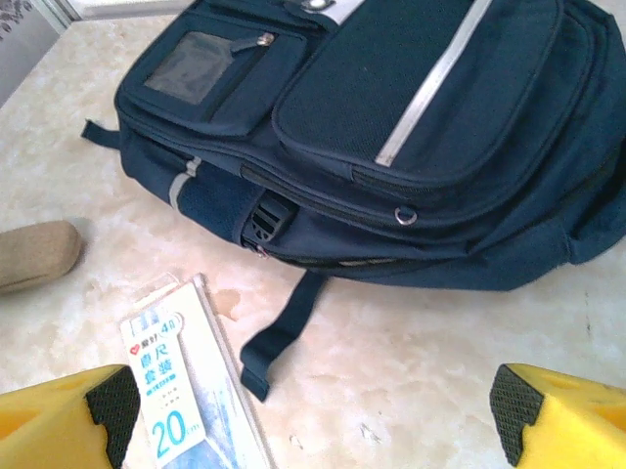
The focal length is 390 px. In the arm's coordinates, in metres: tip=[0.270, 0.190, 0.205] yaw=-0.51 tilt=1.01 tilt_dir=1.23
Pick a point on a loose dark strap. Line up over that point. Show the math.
Loose dark strap: pixel (284, 332)
Where the gripper would land: (390, 435)
Gap right in the picture ≈ -0.074 m
Gap up in the picture ≈ 0.075 m
Picture right, in the arm's axes = (cos(yaw), sin(yaw)) = (cos(-0.51), sin(-0.51)) = (0.873, -0.488)
Picture up, in the arm's axes = (-sin(yaw), cos(yaw)) = (0.488, 0.873)
Move = gap right × picture right + gap up × picture up = -0.074 × (0.873, -0.488) + 0.075 × (0.488, 0.873) = (-0.028, 0.102) m
Target = tip + move = (0.270, 0.190) + (-0.028, 0.102) = (0.242, 0.292) m
Length of the move = √((-0.028)² + 0.102²) = 0.106 m
Lined up before the move (within 0.02 m)? 0.106 ≥ 0.02, so no
